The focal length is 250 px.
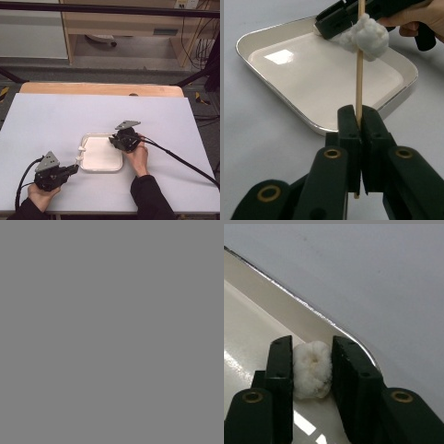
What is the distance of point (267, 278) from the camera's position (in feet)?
0.387

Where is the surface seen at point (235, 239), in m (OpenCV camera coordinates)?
(-0.066, -0.064, 0.161)

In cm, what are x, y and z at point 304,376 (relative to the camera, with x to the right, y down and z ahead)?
(-1.0, 1.4, 8.3)

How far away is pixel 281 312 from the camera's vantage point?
0.397ft

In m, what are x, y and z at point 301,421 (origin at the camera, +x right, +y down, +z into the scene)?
(-0.014, 0.036, 0.101)

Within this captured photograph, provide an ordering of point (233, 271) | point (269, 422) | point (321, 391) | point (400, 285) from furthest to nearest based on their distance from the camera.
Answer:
point (400, 285)
point (233, 271)
point (321, 391)
point (269, 422)

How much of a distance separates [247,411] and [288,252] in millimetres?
123

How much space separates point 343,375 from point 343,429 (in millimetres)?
33

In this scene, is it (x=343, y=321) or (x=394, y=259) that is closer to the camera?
(x=343, y=321)

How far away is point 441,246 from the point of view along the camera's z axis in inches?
6.76

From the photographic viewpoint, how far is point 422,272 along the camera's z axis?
0.158m

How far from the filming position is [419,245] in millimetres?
171

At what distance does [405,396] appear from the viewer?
7.2cm

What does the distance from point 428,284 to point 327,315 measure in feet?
0.209

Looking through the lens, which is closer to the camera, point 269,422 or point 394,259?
point 269,422

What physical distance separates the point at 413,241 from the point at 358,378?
13.2cm

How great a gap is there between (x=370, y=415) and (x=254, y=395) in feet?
0.109

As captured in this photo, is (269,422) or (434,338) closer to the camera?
(269,422)

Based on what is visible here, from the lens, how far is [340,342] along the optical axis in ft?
0.278

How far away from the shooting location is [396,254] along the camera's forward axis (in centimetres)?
16.5

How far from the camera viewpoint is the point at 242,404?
0.060m

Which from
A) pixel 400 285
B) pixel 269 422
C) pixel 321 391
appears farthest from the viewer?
pixel 400 285

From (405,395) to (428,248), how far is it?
127 millimetres
